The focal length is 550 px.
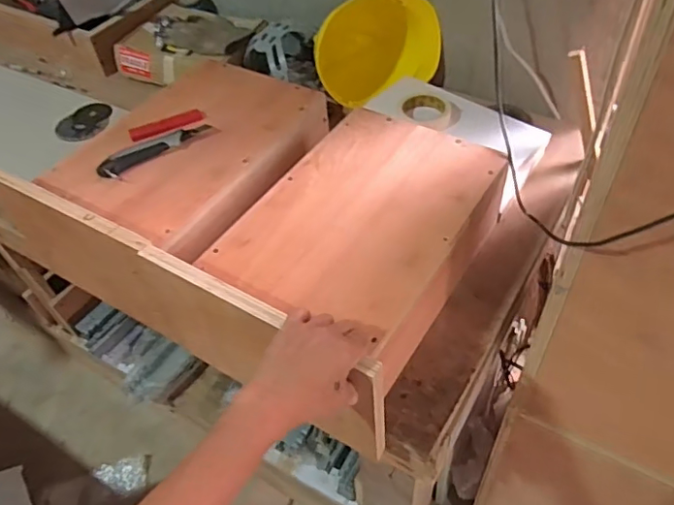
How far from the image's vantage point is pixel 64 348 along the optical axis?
5.709ft

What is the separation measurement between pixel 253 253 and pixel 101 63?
0.76 metres

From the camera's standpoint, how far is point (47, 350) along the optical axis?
177.0cm

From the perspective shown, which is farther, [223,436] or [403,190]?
[403,190]

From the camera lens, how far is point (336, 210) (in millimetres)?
741

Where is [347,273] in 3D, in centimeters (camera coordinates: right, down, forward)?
(1.4, 2.7, 67.9)

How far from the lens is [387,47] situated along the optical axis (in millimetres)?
1101

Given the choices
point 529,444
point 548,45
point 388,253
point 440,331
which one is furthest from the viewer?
point 548,45

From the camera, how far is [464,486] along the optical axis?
1.25m

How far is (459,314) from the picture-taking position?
0.78 m

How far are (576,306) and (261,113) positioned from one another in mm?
556

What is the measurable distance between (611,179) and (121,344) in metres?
1.30

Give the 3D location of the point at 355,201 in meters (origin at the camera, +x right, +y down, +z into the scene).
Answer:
(0.026, -0.068, 0.747)

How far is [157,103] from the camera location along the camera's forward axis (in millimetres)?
912

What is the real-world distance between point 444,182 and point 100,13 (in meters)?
0.86

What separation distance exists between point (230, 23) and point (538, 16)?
2.146 ft

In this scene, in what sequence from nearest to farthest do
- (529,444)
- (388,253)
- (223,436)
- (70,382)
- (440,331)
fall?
(223,436) < (388,253) < (440,331) < (529,444) < (70,382)

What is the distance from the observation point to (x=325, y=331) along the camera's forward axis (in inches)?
20.96

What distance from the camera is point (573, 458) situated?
85.1cm

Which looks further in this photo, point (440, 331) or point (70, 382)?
point (70, 382)

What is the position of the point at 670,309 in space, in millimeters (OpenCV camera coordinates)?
(352, 61, 566)

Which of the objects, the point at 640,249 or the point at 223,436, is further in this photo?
the point at 640,249

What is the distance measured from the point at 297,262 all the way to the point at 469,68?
611 millimetres
